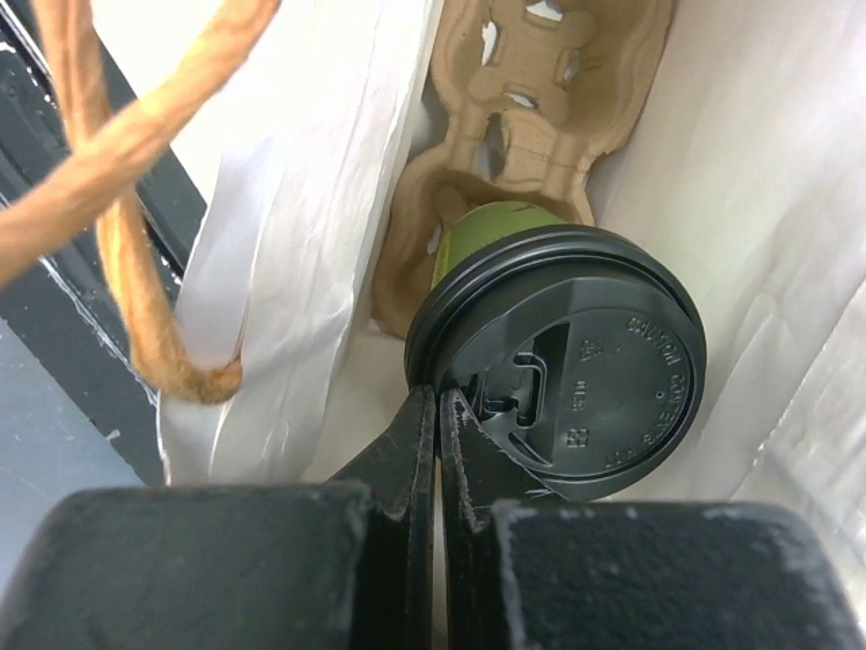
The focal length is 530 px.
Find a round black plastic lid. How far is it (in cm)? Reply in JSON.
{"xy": [566, 335], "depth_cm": 13.8}
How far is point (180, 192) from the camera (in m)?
0.312
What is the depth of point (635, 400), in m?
0.149
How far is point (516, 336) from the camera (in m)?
0.135
